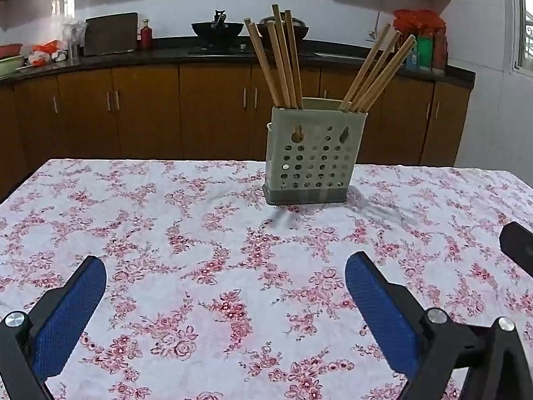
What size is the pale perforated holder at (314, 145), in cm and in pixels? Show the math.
Actual size ≈ 15.8 cm
Opposite edges: (311, 203), (318, 98)
Size in pixels = √((318 − 311)² + (203 − 98)²) = 105 px
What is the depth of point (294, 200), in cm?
42.0
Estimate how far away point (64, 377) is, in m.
0.17
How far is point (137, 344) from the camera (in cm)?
21.0
